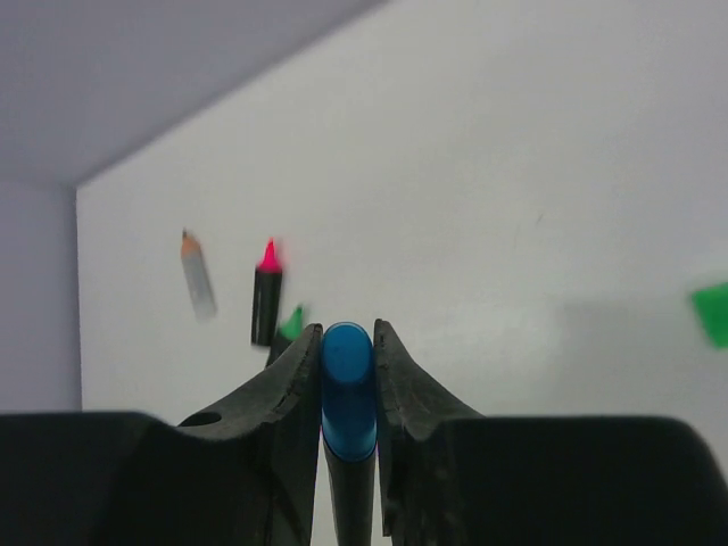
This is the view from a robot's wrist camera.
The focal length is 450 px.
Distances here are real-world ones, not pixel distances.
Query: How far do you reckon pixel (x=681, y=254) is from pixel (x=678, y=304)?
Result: Roughly 2.7 cm.
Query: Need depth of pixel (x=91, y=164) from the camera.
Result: Roughly 59.5 cm.
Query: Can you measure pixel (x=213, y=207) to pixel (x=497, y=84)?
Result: Roughly 30.4 cm.
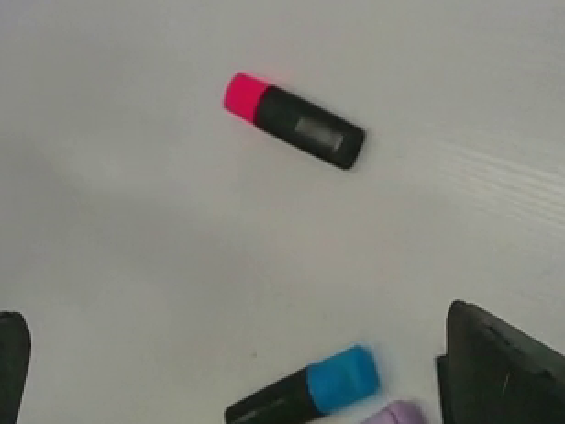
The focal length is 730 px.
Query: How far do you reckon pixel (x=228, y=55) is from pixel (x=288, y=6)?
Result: Roughly 5.6 cm.
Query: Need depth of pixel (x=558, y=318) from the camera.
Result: Roughly 30.5 cm.
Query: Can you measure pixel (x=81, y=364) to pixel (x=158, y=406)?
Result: Roughly 10.2 cm.
